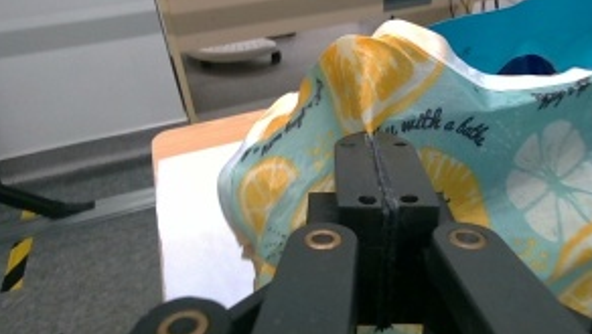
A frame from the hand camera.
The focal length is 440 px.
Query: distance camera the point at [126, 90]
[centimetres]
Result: About 150.3 cm.
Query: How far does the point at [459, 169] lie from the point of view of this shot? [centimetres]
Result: Roughly 14.5 cm.
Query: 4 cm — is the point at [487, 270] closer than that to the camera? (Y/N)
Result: N.
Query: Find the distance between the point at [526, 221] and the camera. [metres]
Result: It's roughly 0.154 m from the lens.
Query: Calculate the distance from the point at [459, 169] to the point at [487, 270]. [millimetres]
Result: Estimated: 87 mm.
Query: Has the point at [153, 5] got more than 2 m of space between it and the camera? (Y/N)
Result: N.
